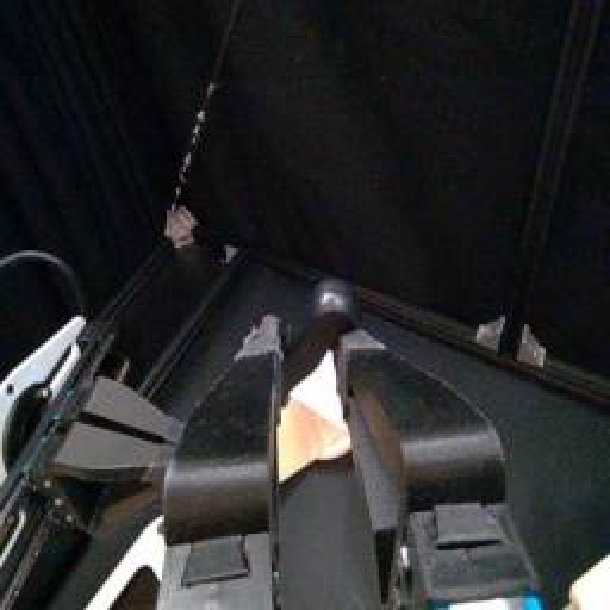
How far off is pixel <198, 587> from whoever took this picture? Tell me briefly.
About 6.6 cm.

Which one is closer to the lens, pixel <573, 482> or pixel <494, 330>, in this image? Tell me briefly.
The nearer one is pixel <573, 482>.

distance from camera to pixel <263, 539>? Tell me briefly.
About 7.1 cm.

Which of pixel <387, 537> and pixel <337, 494> is the camera farther from? Tell me briefly.
My answer is pixel <337, 494>.

Let me know the depth of pixel <306, 477>. Tell me briefly.
Pixel <306, 477> sits about 44.5 cm away.

